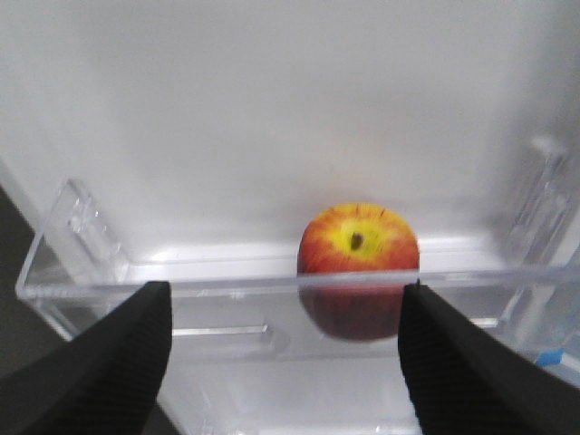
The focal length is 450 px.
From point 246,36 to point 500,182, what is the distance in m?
0.16

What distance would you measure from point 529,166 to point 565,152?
1.9cm

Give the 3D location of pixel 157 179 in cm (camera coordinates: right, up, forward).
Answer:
(-7.8, 1.6, 25.5)

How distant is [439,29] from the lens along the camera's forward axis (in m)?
0.20

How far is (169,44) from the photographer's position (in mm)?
204

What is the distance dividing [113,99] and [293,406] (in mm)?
296

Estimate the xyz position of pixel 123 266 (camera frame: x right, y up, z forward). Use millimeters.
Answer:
(-110, -38, 290)

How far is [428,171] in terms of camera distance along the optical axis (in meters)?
0.25

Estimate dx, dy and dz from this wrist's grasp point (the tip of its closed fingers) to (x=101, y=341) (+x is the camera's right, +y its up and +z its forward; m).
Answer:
(-0.036, 0.005, -0.036)

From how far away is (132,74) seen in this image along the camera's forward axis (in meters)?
0.21

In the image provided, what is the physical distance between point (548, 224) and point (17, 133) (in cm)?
27.5

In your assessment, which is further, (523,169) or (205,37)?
(523,169)

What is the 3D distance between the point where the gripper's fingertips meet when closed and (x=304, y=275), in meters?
0.08

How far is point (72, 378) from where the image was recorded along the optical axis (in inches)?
2.83

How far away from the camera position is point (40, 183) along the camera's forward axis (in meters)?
0.23

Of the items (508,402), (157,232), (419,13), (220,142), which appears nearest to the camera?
(508,402)

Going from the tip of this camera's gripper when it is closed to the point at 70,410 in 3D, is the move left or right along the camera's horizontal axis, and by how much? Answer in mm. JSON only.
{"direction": "left", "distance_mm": 32}

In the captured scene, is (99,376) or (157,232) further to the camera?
(157,232)

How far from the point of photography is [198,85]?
0.22 m

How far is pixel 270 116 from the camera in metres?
0.23

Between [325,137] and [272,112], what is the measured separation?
3.1 cm

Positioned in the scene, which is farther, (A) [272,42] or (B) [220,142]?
(B) [220,142]

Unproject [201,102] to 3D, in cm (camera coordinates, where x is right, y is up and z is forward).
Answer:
(-4.6, 5.2, 22.3)

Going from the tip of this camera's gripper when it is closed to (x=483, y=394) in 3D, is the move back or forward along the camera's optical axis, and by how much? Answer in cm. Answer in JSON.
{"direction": "back", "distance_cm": 4.6}

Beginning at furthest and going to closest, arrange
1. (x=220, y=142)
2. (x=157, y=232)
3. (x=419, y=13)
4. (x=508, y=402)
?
1. (x=157, y=232)
2. (x=220, y=142)
3. (x=419, y=13)
4. (x=508, y=402)

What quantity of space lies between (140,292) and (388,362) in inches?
9.35

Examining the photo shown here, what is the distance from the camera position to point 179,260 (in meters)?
0.29
